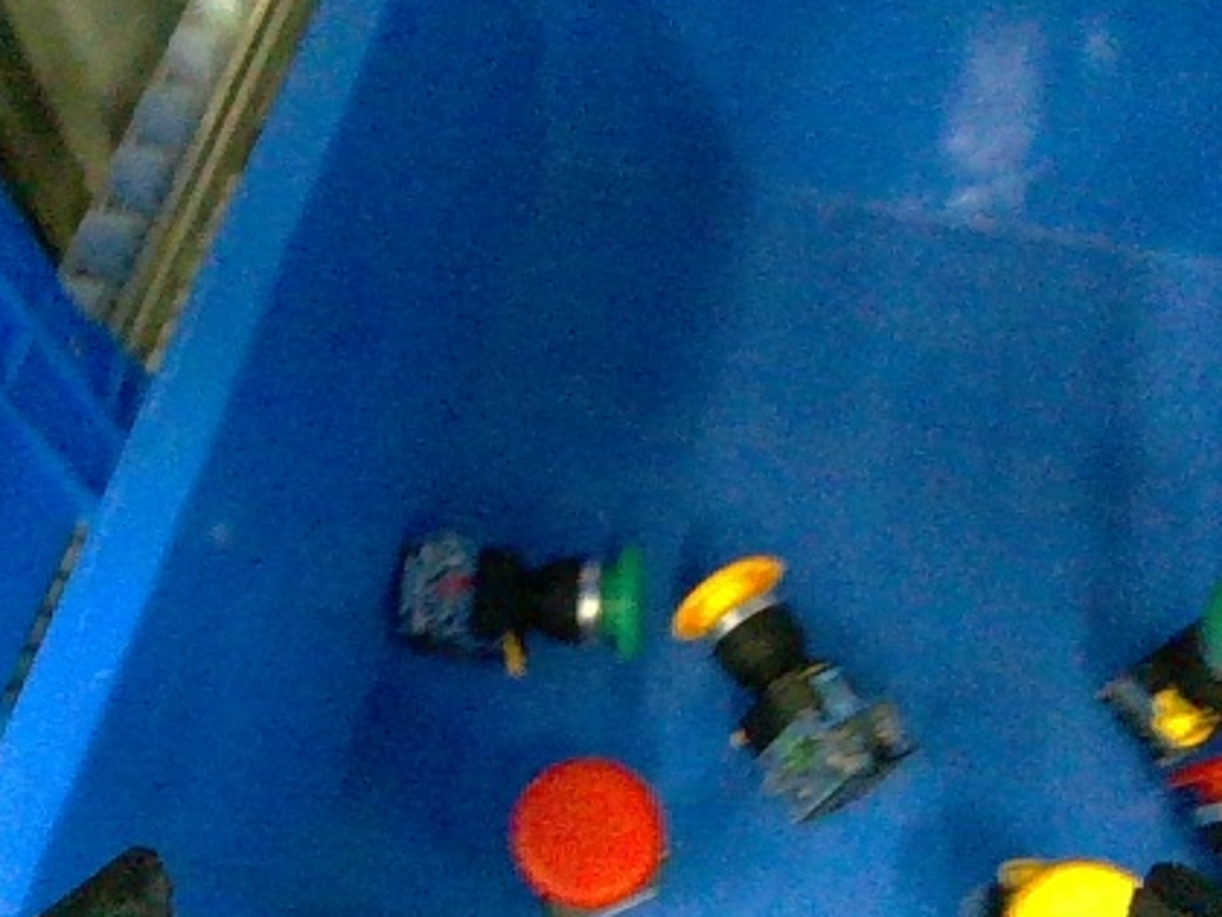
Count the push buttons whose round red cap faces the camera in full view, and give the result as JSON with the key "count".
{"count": 1}
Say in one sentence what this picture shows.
Several mushroom-shaped push buttons in different colours lie scattered in a blue container.
Camera-to-red button near <589, 831> range?
0.294 m
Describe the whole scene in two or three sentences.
The view looks down into a blue bin with push-button switches lying on its floor, mostly in the lower part of the picture. Their caps are green, red and yellow or orange, and some of them are cut off by the edges of the frame. A bright blue rim runs along the left side, and the image is a little blurry and grainy.
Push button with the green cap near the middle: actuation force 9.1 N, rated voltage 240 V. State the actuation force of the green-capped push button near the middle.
9.1 N
How wide must the gripper open to fit around the red button near <589, 831>?
0.040 m
